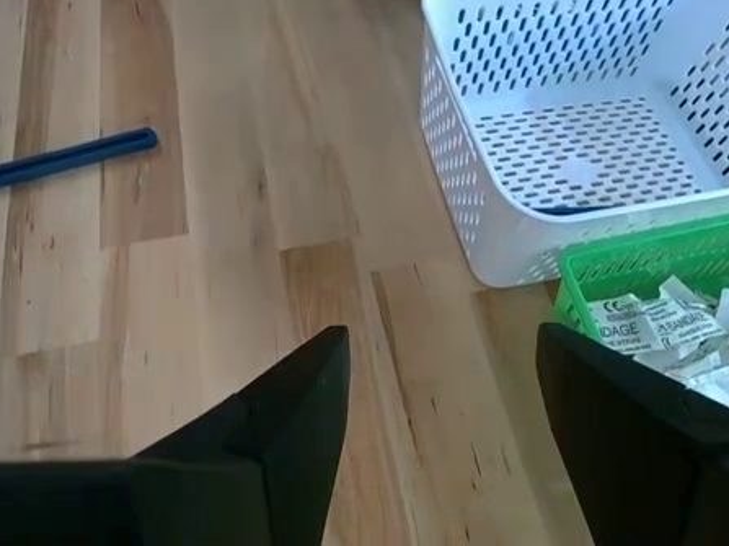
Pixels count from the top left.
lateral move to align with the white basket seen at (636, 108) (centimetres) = right 15
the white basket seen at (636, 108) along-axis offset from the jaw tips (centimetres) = 27
